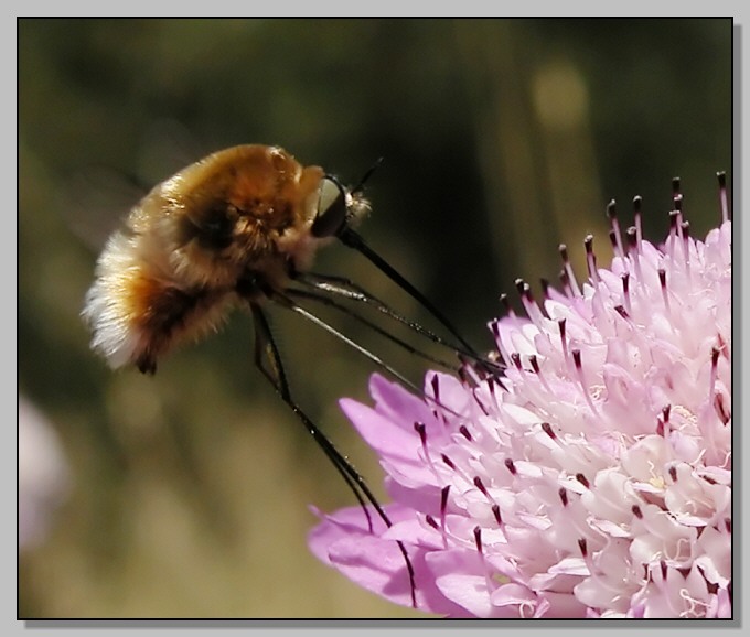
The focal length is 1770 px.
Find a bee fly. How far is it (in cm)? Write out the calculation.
Position in the image: (242, 265)
Edges: (116, 231), (496, 367)
Span in the image = √((496 − 116)² + (367 − 231)²) = 404 px
True span ≈ 1.5 cm
Distance from the camera = focal length × true span / span in the image = 1770 × 1.5 / 404 = 6.6 cm
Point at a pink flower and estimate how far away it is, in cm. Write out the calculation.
Position in the image: (568, 452)
Edges: (386, 597), (730, 316)
Span in the image = √((730 − 386)² + (597 − 316)²) = 444 px
True span ≈ 1.5 cm
Distance from the camera = focal length × true span / span in the image = 1770 × 1.5 / 444 = 6.0 cm
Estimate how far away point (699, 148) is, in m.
0.074
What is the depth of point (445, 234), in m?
0.094
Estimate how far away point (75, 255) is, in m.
0.090
